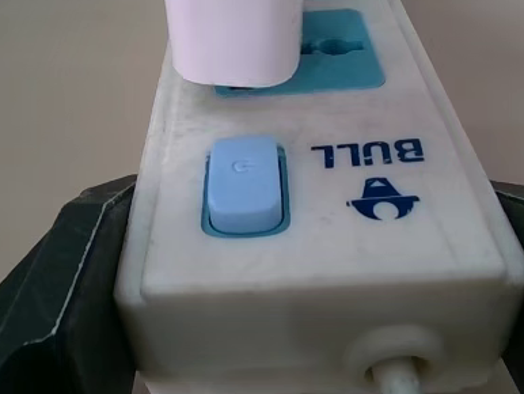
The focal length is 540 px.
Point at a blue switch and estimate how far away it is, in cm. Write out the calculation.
Position in the image: (245, 184)
Endpoints: (207, 185), (281, 185)
Size in the image = 281 - 207 = 74 px
Real size: about 1.1 cm
Depth = focal length * real size / size in the image = 540 * 1.1 / 74 = 8.0 cm
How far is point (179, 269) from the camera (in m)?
0.069
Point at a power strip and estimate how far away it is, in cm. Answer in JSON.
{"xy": [395, 258], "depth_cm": 6.9}
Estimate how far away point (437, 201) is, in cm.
7.5
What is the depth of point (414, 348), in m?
0.071
